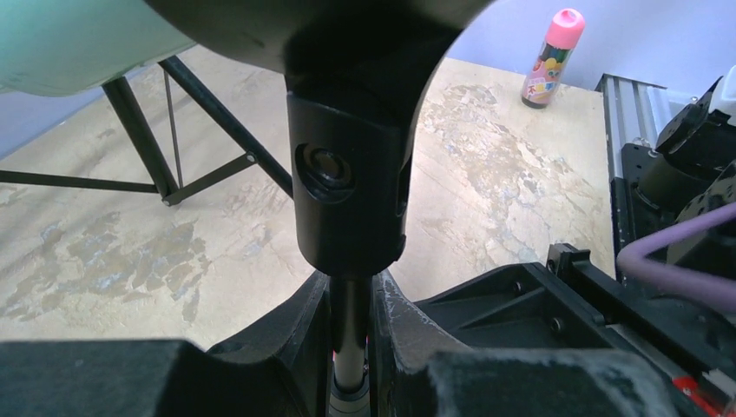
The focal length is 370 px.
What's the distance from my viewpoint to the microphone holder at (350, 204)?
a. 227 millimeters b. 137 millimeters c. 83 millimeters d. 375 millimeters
c.
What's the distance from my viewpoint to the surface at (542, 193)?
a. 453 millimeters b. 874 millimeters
a.
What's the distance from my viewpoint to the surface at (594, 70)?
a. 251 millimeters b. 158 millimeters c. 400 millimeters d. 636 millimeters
d.
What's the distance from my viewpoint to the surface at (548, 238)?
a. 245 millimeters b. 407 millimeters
b.
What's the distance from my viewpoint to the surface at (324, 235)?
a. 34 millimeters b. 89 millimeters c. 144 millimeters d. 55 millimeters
b.
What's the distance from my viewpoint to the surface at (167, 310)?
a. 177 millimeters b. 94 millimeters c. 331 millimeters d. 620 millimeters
c.
